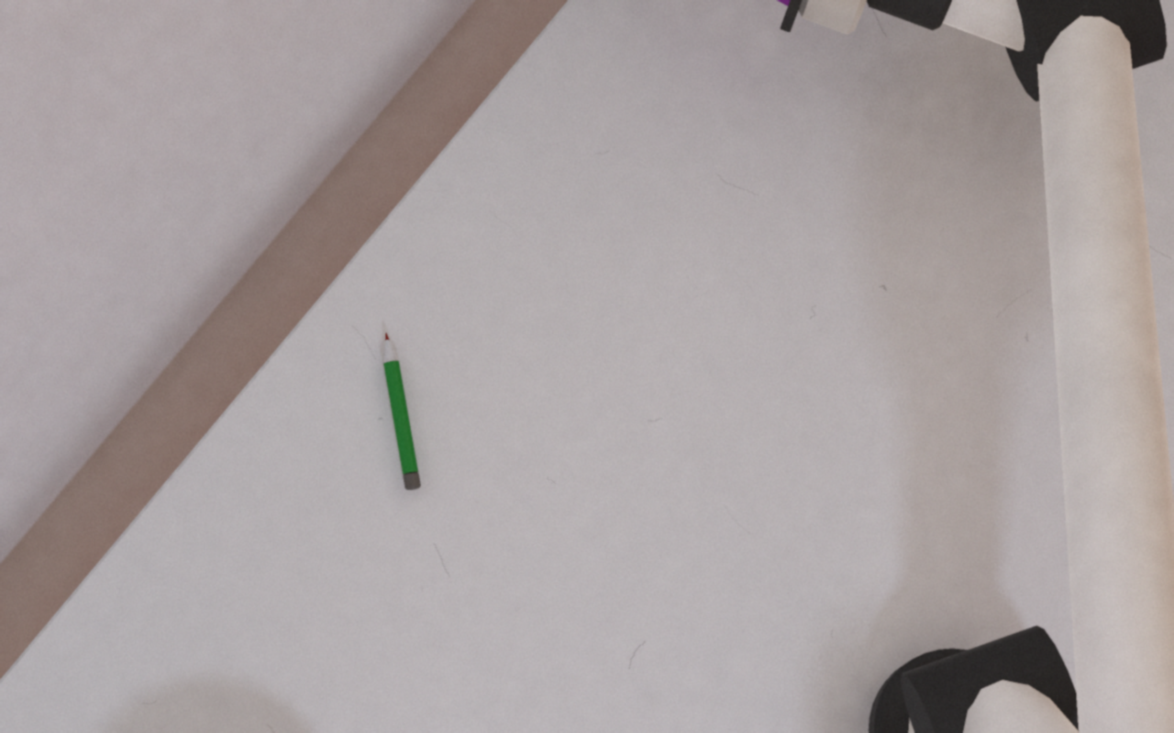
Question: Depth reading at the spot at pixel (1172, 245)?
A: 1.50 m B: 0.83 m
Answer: A

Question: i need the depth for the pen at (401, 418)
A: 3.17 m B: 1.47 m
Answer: B

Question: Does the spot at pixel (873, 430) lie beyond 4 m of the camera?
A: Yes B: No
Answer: B

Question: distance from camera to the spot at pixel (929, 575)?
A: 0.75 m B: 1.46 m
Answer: B

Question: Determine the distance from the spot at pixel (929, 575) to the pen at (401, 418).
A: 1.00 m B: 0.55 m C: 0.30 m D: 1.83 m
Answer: C

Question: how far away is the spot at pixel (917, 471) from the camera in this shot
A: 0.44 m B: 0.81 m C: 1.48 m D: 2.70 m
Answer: C

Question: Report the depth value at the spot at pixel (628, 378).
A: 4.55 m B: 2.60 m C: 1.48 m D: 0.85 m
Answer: C

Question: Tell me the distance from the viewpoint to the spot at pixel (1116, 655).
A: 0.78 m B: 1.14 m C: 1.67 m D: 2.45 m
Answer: B

